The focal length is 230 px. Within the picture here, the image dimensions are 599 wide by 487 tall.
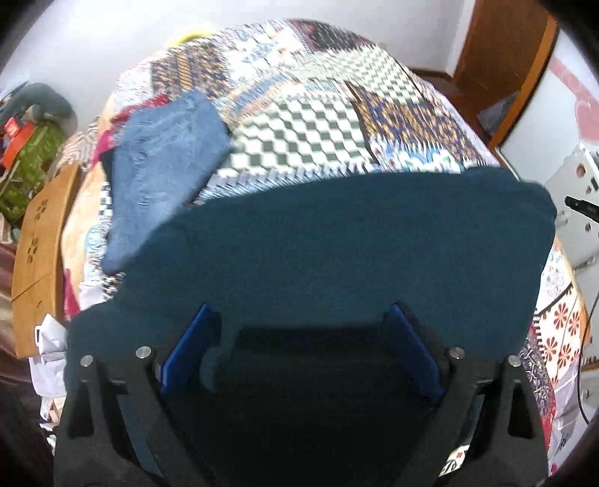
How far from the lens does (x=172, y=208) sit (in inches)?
9.10

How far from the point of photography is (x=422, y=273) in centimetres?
14.0

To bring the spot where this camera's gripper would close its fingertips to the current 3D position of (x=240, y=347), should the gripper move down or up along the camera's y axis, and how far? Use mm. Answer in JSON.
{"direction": "down", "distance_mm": 25}

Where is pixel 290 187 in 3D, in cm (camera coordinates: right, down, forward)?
(-0.8, -4.3, 17.6)

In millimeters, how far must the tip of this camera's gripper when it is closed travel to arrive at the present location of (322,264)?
27

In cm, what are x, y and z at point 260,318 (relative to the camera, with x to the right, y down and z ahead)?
(-2.3, 4.4, 12.7)

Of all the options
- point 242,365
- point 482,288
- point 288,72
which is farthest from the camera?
point 288,72

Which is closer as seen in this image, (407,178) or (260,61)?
(407,178)

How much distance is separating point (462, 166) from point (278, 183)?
0.941 feet

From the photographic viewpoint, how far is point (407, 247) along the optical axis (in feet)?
0.495

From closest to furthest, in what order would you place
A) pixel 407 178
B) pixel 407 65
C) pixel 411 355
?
pixel 411 355, pixel 407 178, pixel 407 65

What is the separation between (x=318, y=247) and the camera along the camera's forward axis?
14.7cm

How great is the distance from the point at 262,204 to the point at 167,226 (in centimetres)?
8.2

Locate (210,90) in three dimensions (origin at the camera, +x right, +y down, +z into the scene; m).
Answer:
(-0.203, -0.343, 0.408)

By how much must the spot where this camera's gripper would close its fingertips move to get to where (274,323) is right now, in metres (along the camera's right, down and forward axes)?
(-0.015, 0.011, -0.006)

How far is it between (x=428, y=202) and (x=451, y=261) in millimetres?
58

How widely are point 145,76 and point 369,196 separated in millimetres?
619

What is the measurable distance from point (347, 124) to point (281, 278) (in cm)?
22.3

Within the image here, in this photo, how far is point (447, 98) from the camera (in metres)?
1.299

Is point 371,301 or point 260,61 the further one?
point 260,61

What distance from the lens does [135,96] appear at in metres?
0.360

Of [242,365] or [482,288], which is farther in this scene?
[482,288]

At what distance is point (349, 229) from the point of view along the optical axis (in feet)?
0.509

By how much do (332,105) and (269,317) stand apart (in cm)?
26.3

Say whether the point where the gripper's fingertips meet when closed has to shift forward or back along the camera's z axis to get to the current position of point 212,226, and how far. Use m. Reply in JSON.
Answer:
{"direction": "forward", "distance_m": 0.027}

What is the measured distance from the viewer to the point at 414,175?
195 mm

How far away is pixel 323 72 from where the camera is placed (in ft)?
0.975
